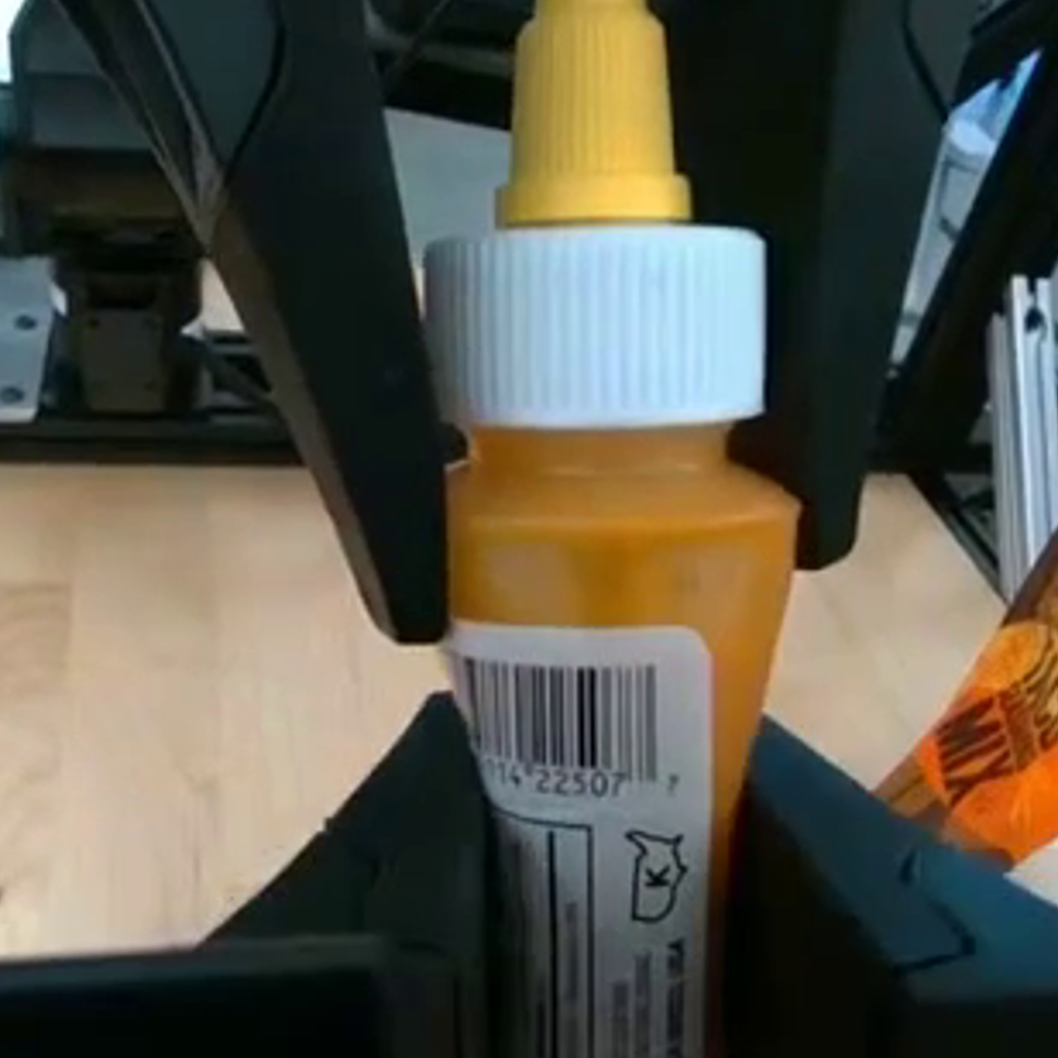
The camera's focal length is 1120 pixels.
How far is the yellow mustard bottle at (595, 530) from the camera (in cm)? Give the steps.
True span ≈ 2.6 cm
Edge pixels: (451, 539), (794, 518)
Apparent span = √((794 - 451)² + (539 - 518)²) = 344 px
Distance = focal length · true span / apparent span = 1120 · 2.6 / 344 = 8.5 cm
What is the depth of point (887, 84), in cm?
8.4
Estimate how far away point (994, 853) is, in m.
0.317
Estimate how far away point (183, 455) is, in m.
0.447
